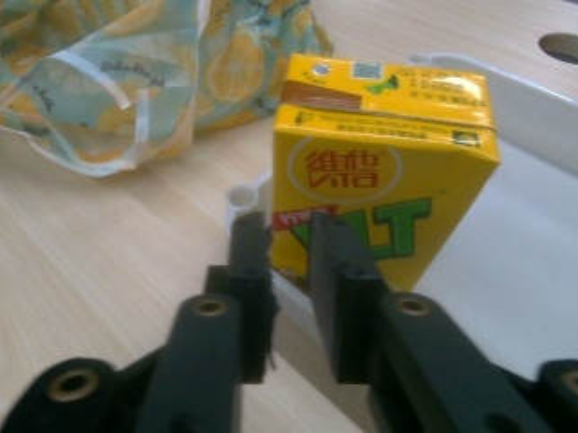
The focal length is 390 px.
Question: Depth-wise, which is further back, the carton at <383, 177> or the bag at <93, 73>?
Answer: bag

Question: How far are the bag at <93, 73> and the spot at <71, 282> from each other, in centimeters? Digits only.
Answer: 12.1

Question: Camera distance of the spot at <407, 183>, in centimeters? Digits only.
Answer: 12.4

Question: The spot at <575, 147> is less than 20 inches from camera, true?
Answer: Yes.

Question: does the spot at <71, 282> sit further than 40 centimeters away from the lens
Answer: No.

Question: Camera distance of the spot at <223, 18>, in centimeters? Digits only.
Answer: 24.8

